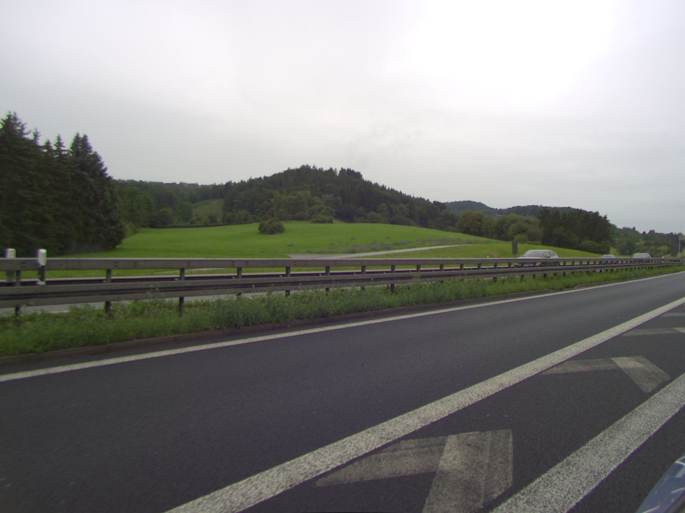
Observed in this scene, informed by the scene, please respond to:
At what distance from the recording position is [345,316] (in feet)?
32.4

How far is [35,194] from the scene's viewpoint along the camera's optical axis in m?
46.0

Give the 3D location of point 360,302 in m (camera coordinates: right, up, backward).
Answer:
(0.45, -1.08, -10.36)

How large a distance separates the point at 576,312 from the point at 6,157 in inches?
2132

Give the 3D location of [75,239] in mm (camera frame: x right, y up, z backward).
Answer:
(-35880, 2250, -57612)

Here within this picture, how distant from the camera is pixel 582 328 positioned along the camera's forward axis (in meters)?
8.35

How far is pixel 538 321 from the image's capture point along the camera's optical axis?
9282mm

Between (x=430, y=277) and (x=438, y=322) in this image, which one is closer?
(x=438, y=322)

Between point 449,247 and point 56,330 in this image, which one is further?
point 449,247

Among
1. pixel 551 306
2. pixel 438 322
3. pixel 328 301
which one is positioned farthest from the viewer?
pixel 551 306

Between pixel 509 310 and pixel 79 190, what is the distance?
63141 millimetres

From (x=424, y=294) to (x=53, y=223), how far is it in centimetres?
5374

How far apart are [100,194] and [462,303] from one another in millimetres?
63820

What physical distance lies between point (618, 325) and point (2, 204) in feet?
183

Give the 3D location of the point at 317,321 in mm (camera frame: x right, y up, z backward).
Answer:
(-530, -1377, -9378)

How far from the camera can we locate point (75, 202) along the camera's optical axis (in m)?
56.0

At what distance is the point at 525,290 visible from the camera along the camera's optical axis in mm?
16677

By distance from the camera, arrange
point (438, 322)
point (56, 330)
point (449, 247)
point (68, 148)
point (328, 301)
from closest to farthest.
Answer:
point (56, 330) < point (438, 322) < point (328, 301) < point (449, 247) < point (68, 148)

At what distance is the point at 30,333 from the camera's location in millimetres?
6094

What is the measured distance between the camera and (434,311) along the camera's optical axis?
35.7ft

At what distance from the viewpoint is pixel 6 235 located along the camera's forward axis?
43.0 meters

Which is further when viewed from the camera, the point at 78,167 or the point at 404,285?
the point at 78,167

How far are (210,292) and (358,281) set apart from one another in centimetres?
429
